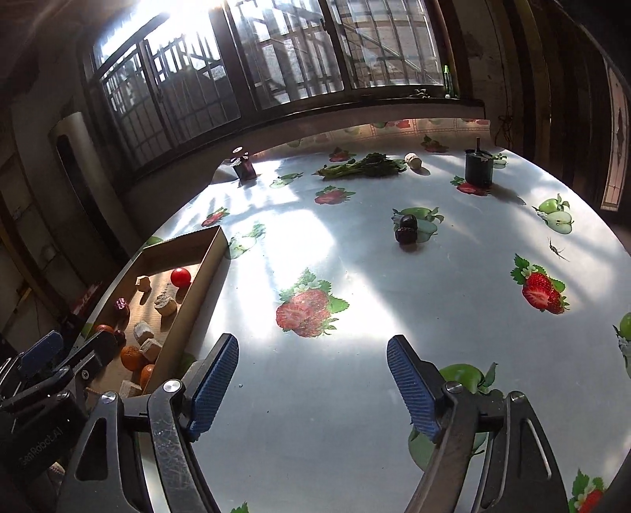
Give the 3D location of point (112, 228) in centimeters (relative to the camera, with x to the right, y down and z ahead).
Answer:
(-153.8, -34.1, 138.3)

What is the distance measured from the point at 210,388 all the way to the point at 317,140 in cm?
71.4

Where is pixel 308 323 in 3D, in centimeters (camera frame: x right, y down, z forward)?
(-0.3, 4.9, 23.0)

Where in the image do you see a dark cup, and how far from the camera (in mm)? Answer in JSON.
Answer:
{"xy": [478, 170], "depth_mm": 330}

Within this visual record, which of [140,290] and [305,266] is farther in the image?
[140,290]

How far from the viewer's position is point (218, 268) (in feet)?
1.124

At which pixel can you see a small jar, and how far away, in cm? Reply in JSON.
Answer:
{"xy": [245, 168], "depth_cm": 65.9}

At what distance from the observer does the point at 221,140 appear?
1250 mm

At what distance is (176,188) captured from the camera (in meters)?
1.506

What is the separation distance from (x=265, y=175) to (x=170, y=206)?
4.579 ft

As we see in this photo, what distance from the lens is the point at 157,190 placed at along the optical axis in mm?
1522

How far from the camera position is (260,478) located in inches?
5.01

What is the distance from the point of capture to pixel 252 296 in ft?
0.911

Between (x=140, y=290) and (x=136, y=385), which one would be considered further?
(x=140, y=290)

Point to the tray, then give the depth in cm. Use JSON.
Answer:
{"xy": [205, 261], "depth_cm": 30.3}

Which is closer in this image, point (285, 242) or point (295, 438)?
point (295, 438)

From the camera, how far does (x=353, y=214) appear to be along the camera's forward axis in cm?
35.7

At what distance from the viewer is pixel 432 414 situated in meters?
0.063

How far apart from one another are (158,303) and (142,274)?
17.3 centimetres

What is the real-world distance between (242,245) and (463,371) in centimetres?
34.1
